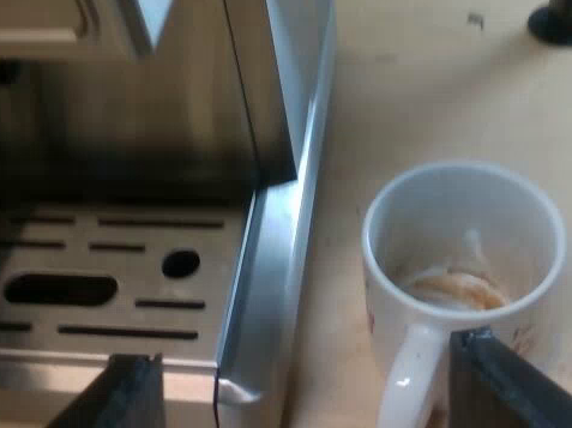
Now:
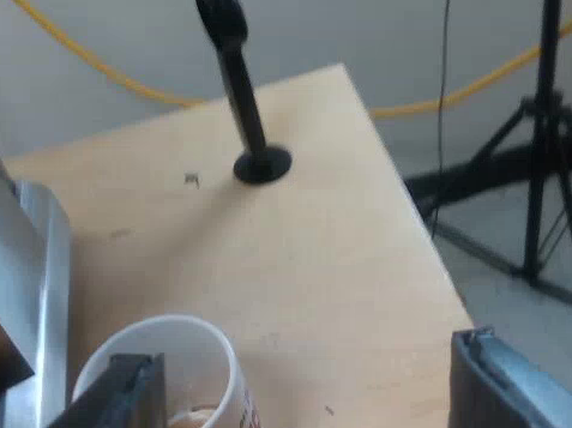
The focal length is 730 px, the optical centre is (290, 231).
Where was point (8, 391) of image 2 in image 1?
[269, 189]
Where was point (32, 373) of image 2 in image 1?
[295, 178]
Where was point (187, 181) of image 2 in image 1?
[470, 21]
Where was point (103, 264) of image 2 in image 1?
[361, 87]
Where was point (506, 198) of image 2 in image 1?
out of view
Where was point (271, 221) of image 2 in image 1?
[565, 90]
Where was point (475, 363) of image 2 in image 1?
on the gripper
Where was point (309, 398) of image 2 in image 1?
out of view
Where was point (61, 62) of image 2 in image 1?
out of view
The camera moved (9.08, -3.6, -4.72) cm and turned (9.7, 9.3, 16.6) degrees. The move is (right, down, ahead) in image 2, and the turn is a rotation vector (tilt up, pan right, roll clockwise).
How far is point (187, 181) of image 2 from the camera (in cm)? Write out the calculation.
In image 1: (470, 21)
Lens distortion: small
With the camera's turn undone = (470, 21) rotated by (-9.7, -9.3, -16.6) degrees = (299, 128)
Disparity in x = 299 − 187 = 112 px
Pixels from centre = 299 − 290 = 9 px
Depth = (focal length × move right − pixels from centre × move ahead) ÷ disparity = (730 × 9.08 − 9 × (-4.72)) ÷ 112 = (6628.4 − (-42.48)) ÷ 112 = 6670.88 ÷ 112 = 59.6 cm
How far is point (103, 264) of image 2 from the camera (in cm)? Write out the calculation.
In image 1: (361, 87)
Lens distortion: small
With the camera's turn undone = (361, 87) rotated by (-9.7, -9.3, -16.6) degrees = (218, 214)
Disparity in x = 218 − 103 = 115 px
Pixels from centre = 218 − 290 = -72 px
Depth = (focal length × move right − pixels from centre × move ahead) ÷ disparity = (730 × 9.08 − (-72) × (-4.72)) ÷ 115 = (6628.4 − 339.84) ÷ 115 = 6288.56 ÷ 115 = 54.7 cm
